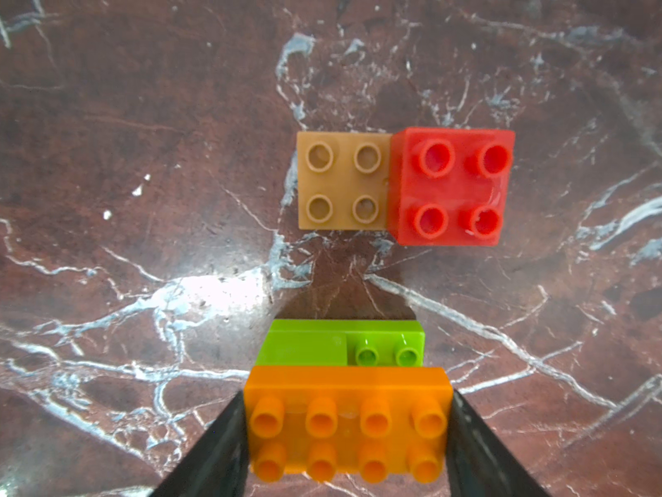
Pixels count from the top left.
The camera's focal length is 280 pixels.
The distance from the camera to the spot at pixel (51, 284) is 12cm.
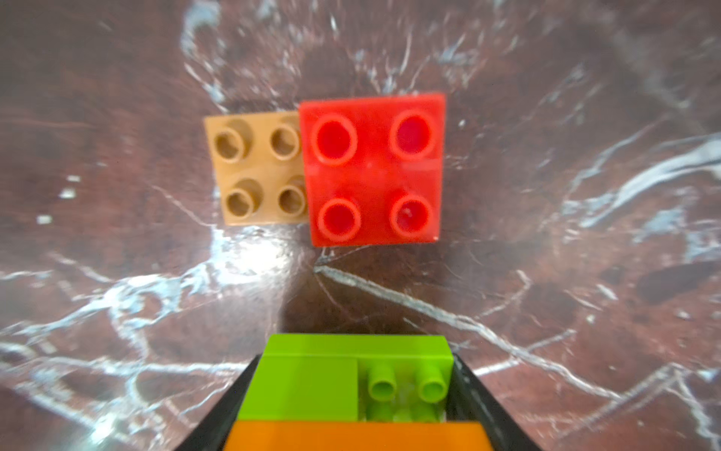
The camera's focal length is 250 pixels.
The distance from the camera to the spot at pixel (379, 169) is 6cm.
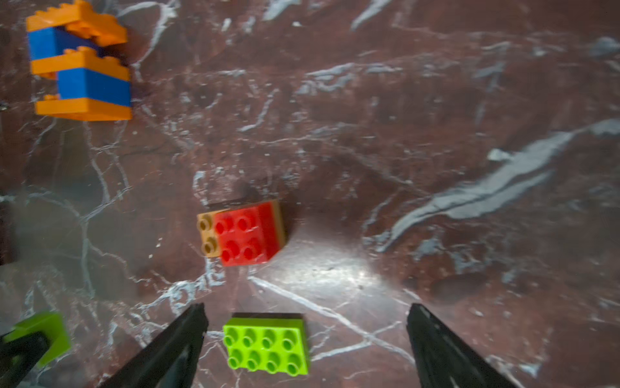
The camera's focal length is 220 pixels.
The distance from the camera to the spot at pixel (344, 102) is 13cm.
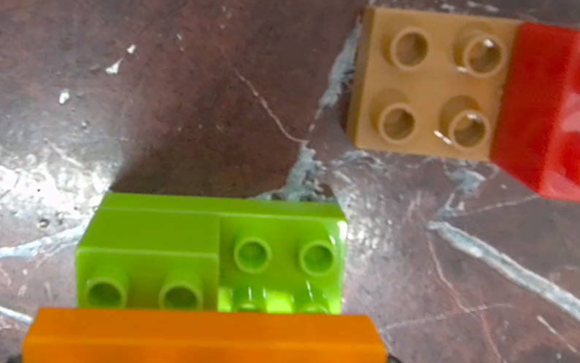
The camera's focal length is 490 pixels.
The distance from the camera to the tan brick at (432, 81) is 12cm.
